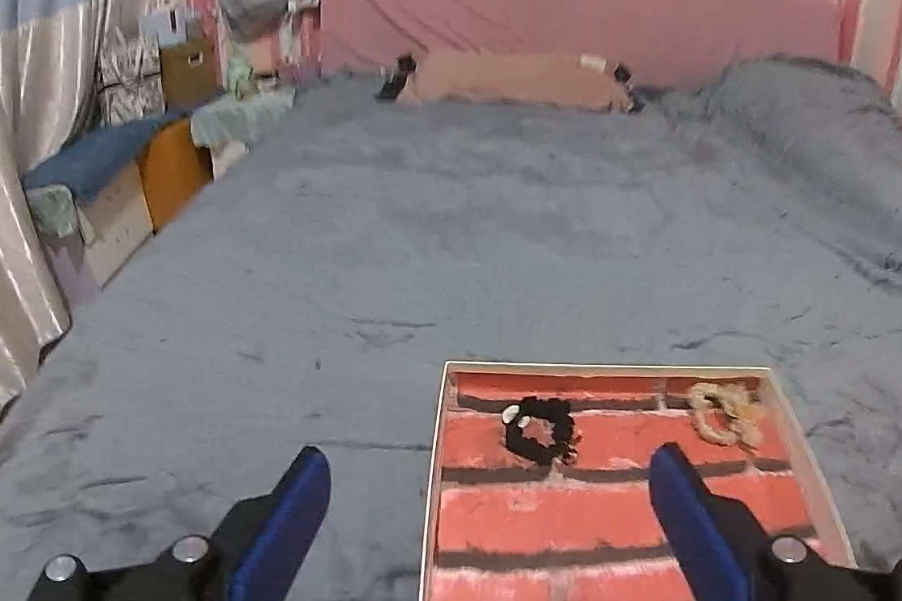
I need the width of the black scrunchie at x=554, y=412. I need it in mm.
61 mm.
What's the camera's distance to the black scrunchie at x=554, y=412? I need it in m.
0.438 m.
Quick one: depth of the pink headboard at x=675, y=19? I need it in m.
1.455 m.
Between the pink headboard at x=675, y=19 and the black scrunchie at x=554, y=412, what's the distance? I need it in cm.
164.2 cm.
